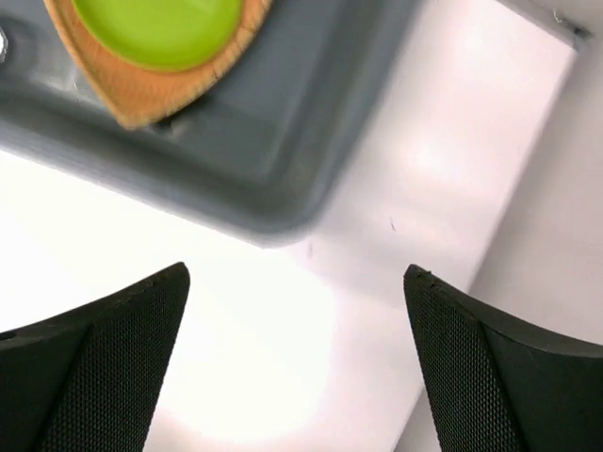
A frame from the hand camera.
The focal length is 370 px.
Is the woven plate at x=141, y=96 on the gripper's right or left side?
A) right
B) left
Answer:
B)
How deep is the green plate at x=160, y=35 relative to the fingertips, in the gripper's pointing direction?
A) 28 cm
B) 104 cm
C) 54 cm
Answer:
A)
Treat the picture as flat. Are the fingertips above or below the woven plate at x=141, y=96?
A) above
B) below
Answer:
B)
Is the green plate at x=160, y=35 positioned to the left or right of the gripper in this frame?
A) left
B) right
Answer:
A)
